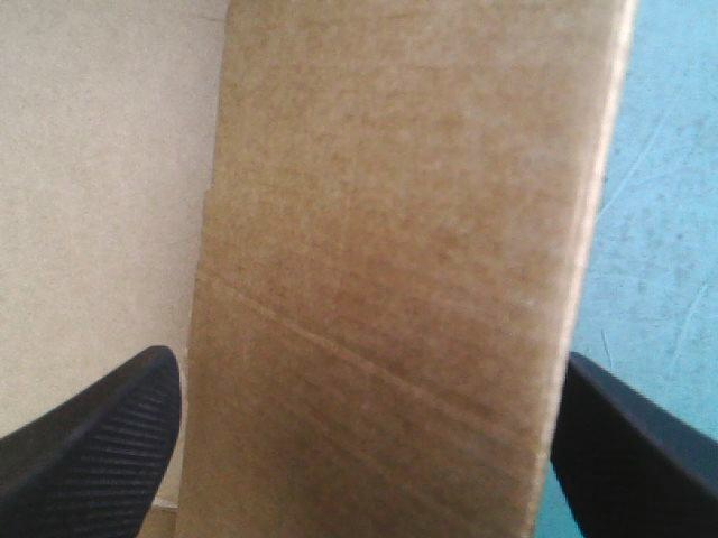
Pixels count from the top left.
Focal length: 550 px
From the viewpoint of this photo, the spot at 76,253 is 7.5 in away.
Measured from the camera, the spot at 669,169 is 7.1 in away.
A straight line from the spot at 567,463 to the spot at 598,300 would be 3.4 in long.
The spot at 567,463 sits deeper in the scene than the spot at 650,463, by 1.1 in.
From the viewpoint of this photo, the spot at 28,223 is 7.5 in away.
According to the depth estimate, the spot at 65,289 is 7.6 in from the camera.
